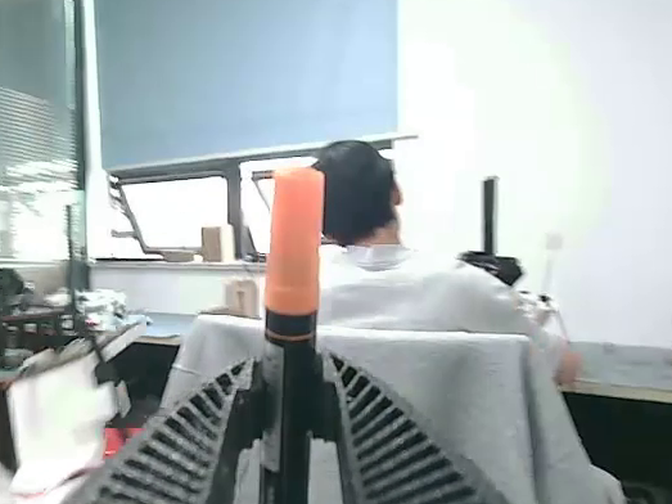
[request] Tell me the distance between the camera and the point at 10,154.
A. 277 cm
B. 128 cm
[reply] A
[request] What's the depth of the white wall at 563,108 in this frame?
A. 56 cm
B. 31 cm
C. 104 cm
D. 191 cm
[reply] D
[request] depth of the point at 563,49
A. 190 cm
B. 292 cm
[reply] A
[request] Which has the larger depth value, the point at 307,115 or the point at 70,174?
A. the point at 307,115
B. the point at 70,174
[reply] B
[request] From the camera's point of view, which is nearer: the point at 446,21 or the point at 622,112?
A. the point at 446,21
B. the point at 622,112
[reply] B
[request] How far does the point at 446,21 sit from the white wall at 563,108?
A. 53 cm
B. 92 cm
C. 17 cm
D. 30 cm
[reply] A
